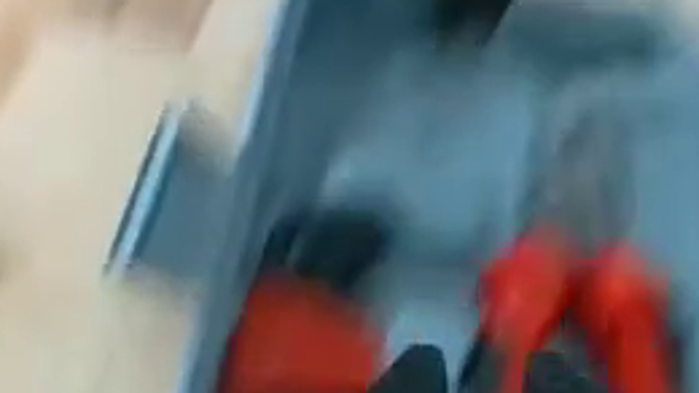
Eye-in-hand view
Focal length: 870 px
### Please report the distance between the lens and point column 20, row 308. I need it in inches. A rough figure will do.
9

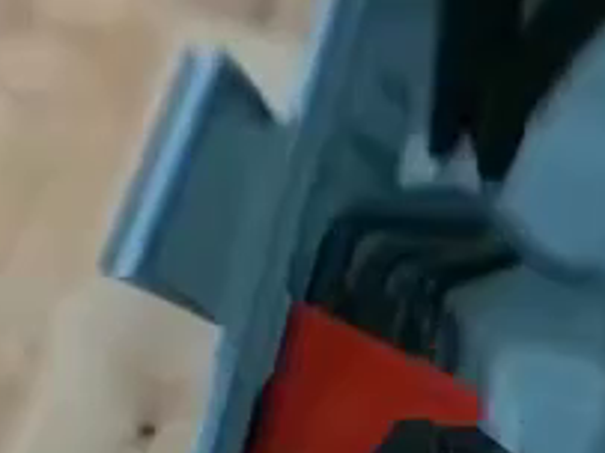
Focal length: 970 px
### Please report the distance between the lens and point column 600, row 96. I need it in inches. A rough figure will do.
8

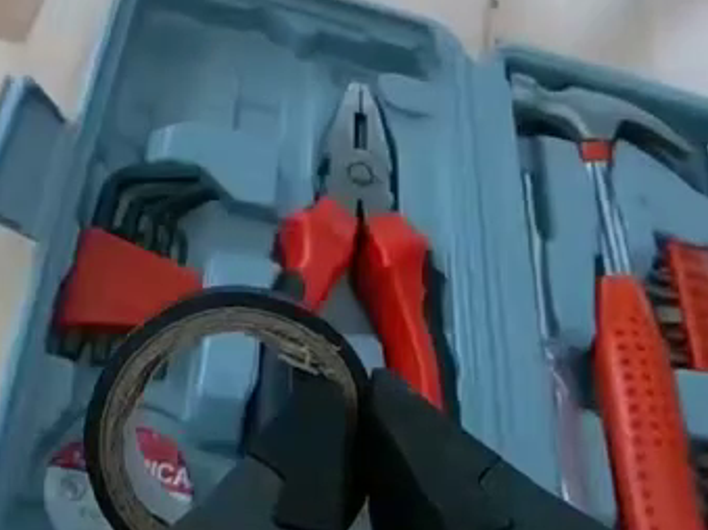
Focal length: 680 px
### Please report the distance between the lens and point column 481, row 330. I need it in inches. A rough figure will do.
8

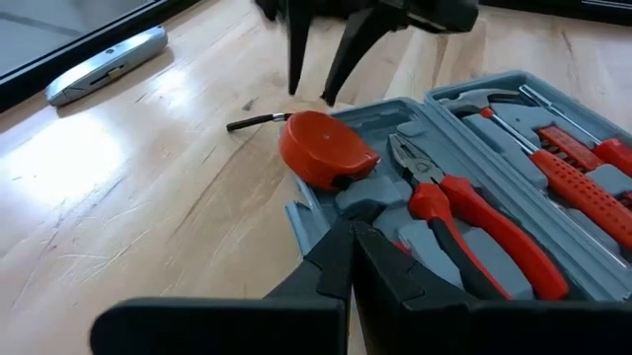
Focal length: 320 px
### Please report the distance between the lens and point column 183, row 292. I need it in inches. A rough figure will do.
8

